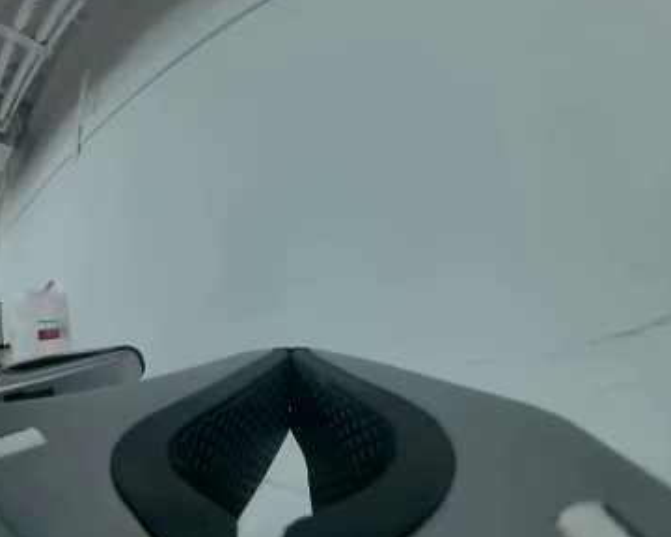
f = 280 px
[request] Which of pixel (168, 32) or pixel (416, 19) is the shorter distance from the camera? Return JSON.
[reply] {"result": "pixel (416, 19)"}
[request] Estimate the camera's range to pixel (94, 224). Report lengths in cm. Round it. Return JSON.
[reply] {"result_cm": 93}
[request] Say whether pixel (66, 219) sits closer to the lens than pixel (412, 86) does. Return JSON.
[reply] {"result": false}
